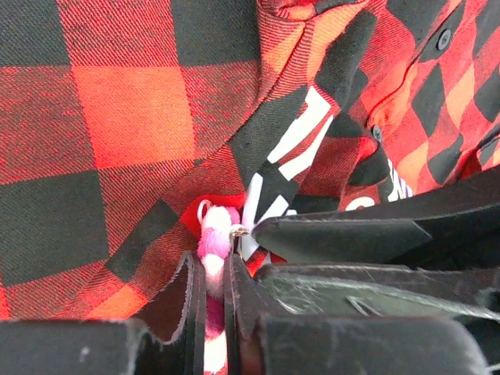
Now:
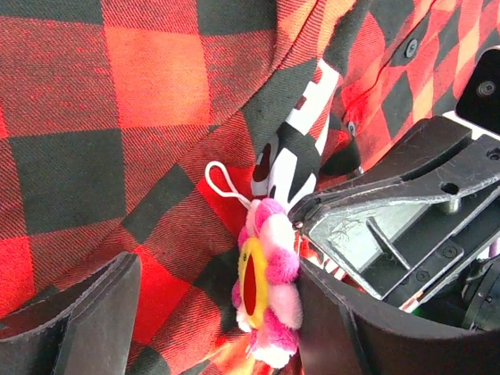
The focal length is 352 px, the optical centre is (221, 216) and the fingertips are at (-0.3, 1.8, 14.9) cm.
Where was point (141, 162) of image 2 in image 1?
[122, 201]
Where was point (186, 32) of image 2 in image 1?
[165, 65]
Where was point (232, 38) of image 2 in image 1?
[215, 69]
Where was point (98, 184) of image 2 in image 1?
[76, 228]
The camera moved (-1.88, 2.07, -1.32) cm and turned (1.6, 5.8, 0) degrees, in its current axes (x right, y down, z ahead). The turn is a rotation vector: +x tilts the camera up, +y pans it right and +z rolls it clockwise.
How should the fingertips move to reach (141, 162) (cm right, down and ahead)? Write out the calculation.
Match in image 1: (122, 201)
Lens distortion: small
Without the rotation = (122, 201) rotated by (-1.6, -5.8, 0) degrees = (82, 210)
Shift in x = 82 - 141 = -59 px
Pixels from centre = 82 - 221 = -139 px
Depth = (focal length · move right - pixels from centre · move ahead) / shift = (352 · (-1.88) - (-139) · (-1.32)) / (-59) = (-661.76 - 183.48) / (-59) = -845.24 / (-59) = 14.3 cm
Right of the camera = (x - centre x) · depth / focal length = (141 - 221) · 14.3 / 352 = -3.2 cm
Down from the camera = (y - centre y) · depth / focal length = (162 - 216) · 14.3 / 352 = -2.2 cm
Offset = (right, down, depth) - fingertips = (-3.2, -2.2, 14.3) - (-0.3, 1.8, 14.9) = (-2.9, -4.0, -0.6) cm
Between the fingers? no
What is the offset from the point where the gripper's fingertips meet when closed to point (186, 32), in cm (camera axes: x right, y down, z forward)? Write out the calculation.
Match in image 1: (165, 65)
Lens distortion: small
Without the rotation = (165, 65) rotated by (-1.6, -5.8, 0) degrees = (129, 73)
Shift in x = 129 - 186 = -57 px
Pixels from centre = 129 - 221 = -92 px
Depth = (focal length · move right - pixels from centre · move ahead) / shift = (352 · (-1.88) - (-92) · (-1.32)) / (-57) = (-661.76 - 121.44) / (-57) = -783.2 / (-57) = 13.7 cm
Right of the camera = (x - centre x) · depth / focal length = (186 - 221) · 13.7 / 352 = -1.4 cm
Down from the camera = (y - centre y) · depth / focal length = (32 - 216) · 13.7 / 352 = -7.2 cm
Offset = (right, down, depth) - fingertips = (-1.4, -7.2, 13.7) - (-0.3, 1.8, 14.9) = (-1.1, -9.0, -1.2) cm
Between the fingers? no
